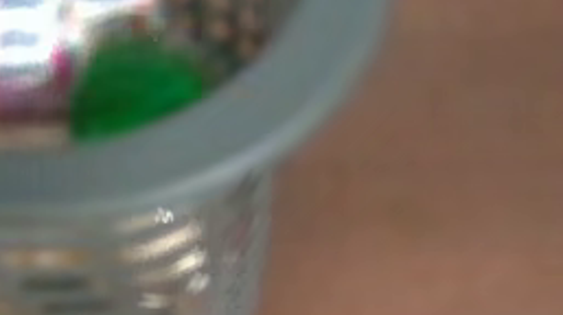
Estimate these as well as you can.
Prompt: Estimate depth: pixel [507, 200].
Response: 453 mm

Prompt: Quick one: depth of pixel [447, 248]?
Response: 434 mm

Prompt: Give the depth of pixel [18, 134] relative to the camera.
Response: 427 mm

